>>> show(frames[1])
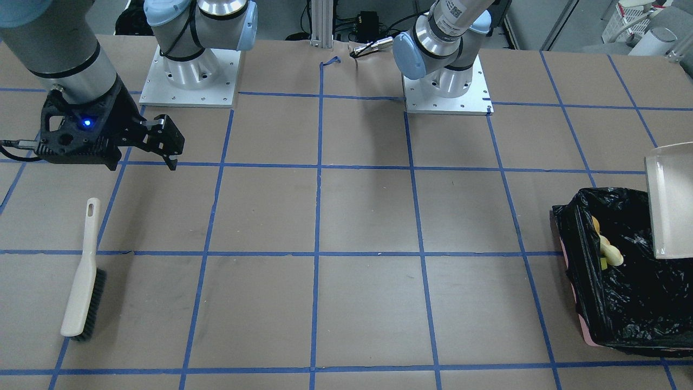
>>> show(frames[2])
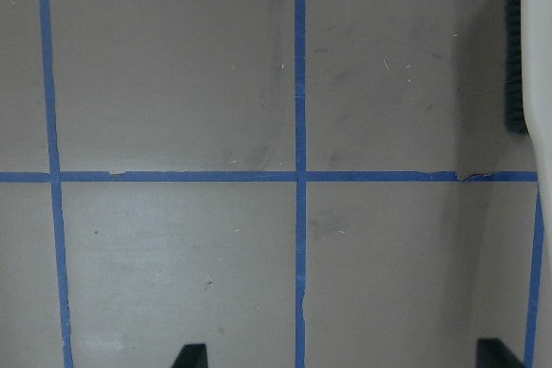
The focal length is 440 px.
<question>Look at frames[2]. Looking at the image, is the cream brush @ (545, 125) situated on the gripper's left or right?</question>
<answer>Right</answer>
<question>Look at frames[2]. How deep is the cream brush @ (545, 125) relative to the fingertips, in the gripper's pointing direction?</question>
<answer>223mm</answer>
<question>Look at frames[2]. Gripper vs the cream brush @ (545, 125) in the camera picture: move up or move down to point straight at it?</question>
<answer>Up</answer>
